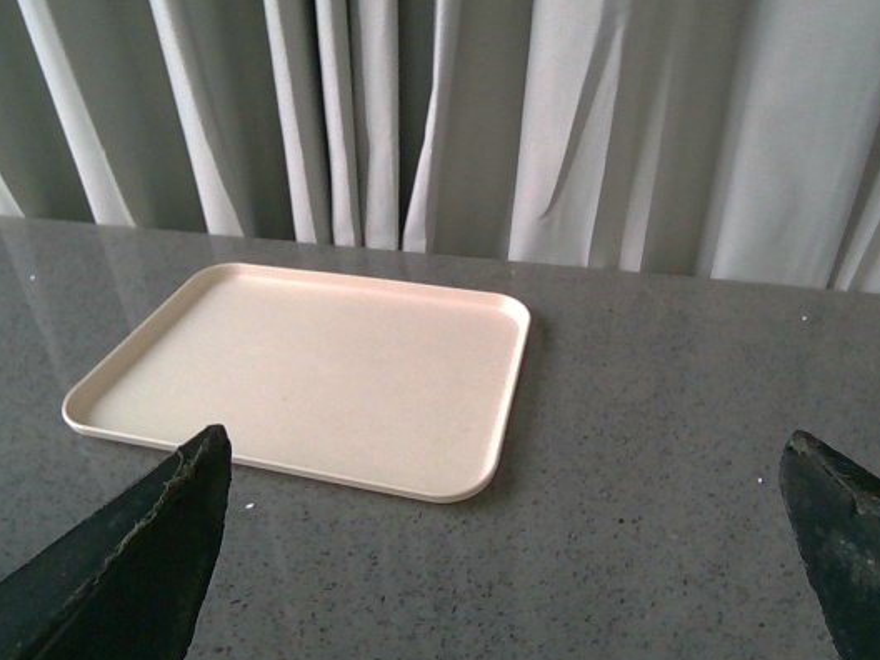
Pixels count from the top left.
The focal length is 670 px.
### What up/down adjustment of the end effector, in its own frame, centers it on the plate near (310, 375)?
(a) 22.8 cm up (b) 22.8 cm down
(b)

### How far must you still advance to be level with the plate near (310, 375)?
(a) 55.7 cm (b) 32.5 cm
(b)

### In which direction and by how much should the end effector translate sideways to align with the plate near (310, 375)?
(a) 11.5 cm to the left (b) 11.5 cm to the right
(a)

